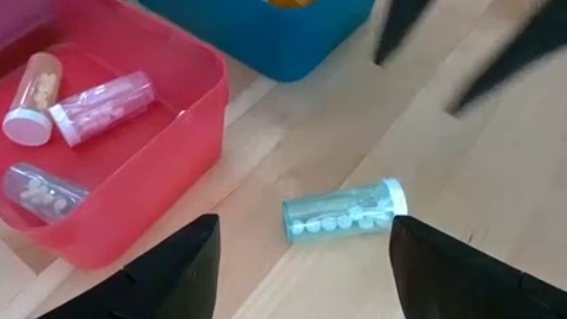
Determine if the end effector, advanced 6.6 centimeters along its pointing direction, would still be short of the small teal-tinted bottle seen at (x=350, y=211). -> Yes.
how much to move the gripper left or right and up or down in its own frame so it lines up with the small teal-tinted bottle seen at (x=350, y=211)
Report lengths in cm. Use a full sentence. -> Move the gripper 3.6 centimeters to the right and 4.9 centimeters down.
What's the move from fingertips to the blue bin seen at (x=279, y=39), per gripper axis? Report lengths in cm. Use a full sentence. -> Shift 0.1 centimeters to the left, 3.3 centimeters up and 19.6 centimeters forward.
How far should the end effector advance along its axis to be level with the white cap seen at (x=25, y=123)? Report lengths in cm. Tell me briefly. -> 16.7 centimeters ahead.
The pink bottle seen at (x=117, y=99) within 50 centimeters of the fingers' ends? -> Yes.
